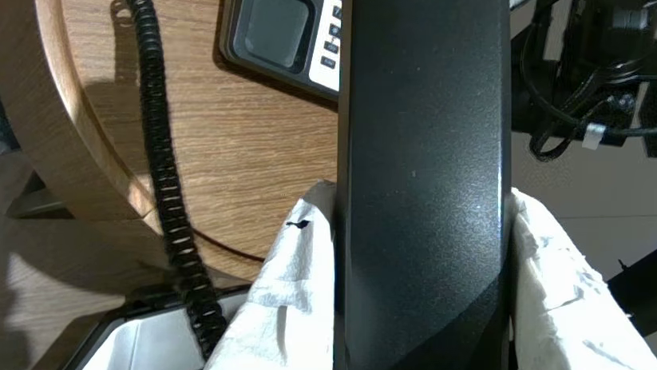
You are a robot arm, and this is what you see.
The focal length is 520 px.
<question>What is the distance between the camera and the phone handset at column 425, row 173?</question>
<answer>11.8 centimetres.</answer>
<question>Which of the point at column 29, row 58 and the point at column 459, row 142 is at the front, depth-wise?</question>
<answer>The point at column 459, row 142.</answer>
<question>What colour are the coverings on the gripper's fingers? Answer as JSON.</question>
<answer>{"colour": "white"}</answer>
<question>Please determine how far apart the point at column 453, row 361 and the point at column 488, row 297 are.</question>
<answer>1.6 centimetres.</answer>
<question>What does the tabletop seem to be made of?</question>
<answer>The tabletop seems to be made of wood.</answer>
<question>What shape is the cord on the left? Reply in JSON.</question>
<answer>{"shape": "coiled"}</answer>
